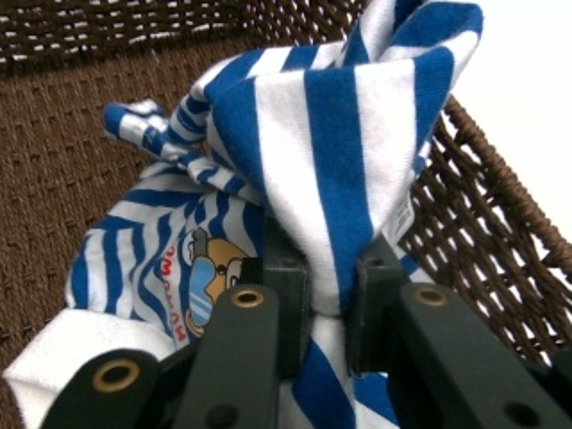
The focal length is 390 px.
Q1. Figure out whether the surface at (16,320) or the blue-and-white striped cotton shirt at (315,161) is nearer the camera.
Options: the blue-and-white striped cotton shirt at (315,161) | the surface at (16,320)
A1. the blue-and-white striped cotton shirt at (315,161)

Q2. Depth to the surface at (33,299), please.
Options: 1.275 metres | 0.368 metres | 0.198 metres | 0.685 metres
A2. 0.198 metres

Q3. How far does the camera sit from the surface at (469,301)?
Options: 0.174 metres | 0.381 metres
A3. 0.174 metres

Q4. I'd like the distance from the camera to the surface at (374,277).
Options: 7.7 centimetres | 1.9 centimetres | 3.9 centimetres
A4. 7.7 centimetres

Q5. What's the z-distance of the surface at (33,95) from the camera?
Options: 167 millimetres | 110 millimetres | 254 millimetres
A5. 254 millimetres

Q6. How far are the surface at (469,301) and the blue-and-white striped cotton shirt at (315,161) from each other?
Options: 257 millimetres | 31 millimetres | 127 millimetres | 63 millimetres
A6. 127 millimetres

